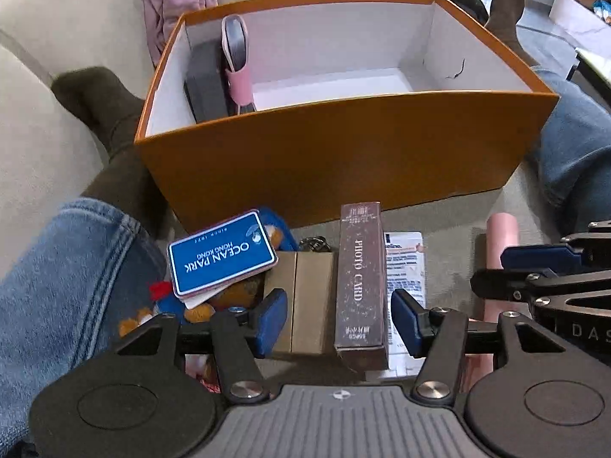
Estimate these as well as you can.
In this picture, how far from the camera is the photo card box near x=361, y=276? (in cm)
15.8 centimetres
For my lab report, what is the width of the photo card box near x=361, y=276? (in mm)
25 millimetres
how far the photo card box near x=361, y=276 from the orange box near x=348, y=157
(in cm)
8.2 centimetres
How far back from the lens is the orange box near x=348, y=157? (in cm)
20.3 centimetres
